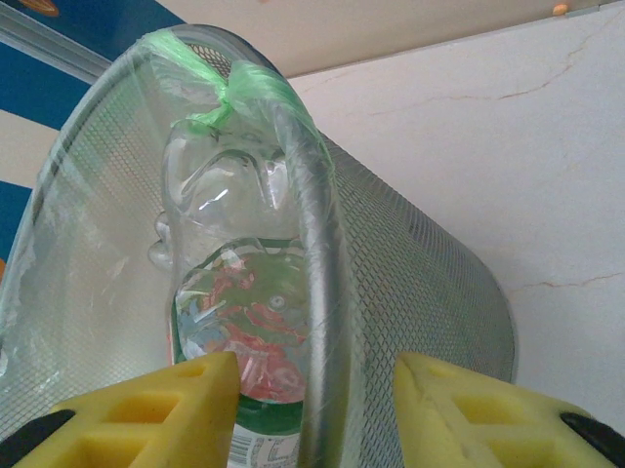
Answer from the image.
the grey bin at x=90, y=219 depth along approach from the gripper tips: 156mm.
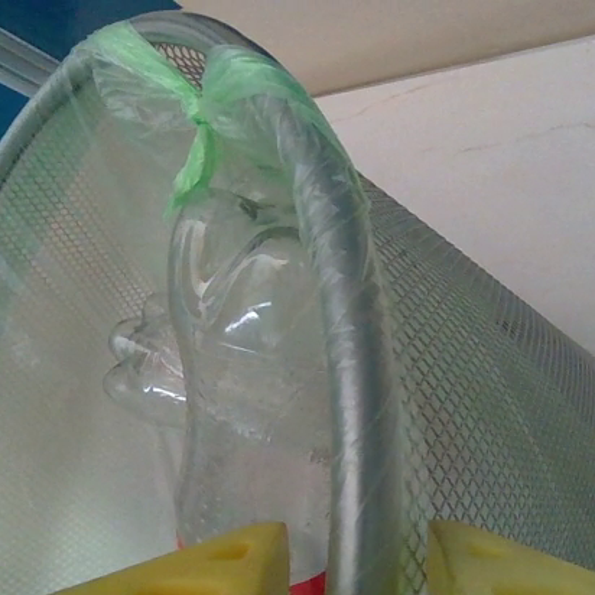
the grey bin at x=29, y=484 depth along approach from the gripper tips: 126mm.
